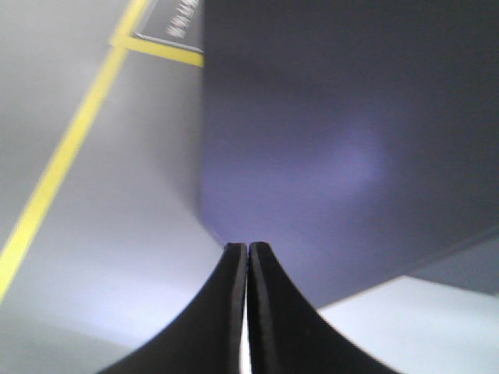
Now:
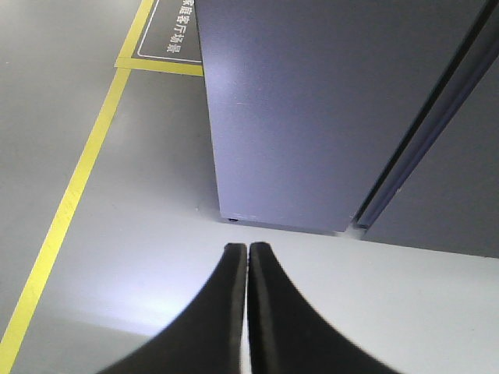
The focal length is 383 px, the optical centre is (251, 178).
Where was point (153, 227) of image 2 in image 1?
[135, 227]
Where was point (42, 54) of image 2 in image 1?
[31, 20]
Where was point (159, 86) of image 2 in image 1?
[155, 73]
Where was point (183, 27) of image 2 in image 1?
[189, 10]
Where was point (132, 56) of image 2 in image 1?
[129, 35]
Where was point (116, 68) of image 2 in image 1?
[110, 47]
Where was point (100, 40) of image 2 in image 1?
[96, 11]
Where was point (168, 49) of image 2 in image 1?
[169, 32]
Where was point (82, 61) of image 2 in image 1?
[74, 33]
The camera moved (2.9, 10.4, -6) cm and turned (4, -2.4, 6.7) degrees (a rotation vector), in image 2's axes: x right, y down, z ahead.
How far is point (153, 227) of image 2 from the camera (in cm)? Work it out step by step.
In image 1: (135, 227)
Lens distortion: small
Corrected for the turn = (135, 227) rotated by (-4, 2.4, -6.7) degrees = (159, 266)
Disparity in y = 266 − 227 = 39 px
Pixels from centre = 266 − 178 = 88 px
Depth = (focal length × move down − pixels from centre × move ahead) / disparity = (383 × 10.4 − 88 × (-6)) / 39 = (3983.2 − (-528)) / 39 = 4511.2 / 39 = 115.7 cm
